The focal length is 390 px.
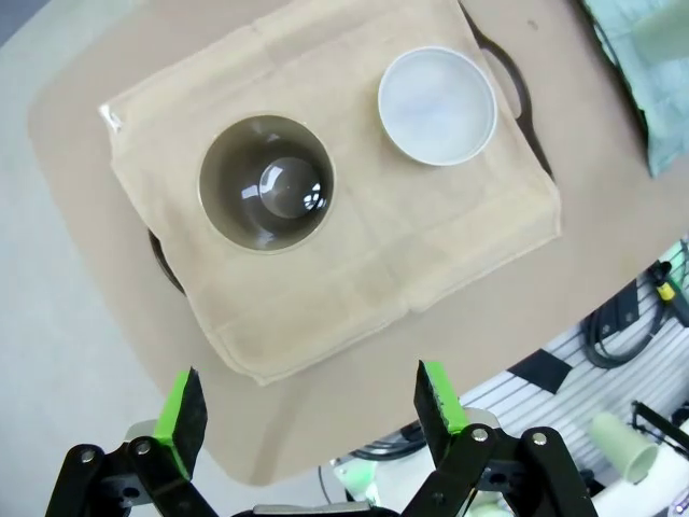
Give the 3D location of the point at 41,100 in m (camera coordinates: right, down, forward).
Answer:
(-0.372, -0.209, 0.359)

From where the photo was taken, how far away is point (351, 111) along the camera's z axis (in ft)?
1.23

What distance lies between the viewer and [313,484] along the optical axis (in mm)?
665

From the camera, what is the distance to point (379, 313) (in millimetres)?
401

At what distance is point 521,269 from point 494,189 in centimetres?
10.1

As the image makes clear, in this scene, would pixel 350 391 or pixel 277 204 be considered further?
pixel 350 391

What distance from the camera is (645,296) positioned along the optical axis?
582 millimetres

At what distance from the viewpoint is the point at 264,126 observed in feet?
0.81

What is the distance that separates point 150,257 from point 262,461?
0.28m

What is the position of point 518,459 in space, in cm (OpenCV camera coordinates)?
(4.9, 5.2, 8.9)

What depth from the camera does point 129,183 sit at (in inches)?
14.40

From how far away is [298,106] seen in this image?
37.2cm

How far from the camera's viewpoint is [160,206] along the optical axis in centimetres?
37.7

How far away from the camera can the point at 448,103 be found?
0.36 metres

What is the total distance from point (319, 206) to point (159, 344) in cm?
24.3

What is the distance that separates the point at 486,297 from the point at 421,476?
0.969 feet

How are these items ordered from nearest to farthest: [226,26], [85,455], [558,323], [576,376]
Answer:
1. [85,455]
2. [226,26]
3. [558,323]
4. [576,376]

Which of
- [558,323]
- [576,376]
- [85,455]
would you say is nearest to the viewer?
[85,455]

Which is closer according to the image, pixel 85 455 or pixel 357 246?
pixel 85 455

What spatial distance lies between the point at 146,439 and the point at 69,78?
470mm

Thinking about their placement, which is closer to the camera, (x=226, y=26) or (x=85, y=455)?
(x=85, y=455)

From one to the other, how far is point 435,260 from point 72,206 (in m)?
0.42

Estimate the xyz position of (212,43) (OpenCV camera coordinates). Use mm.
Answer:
(-134, -241, 360)
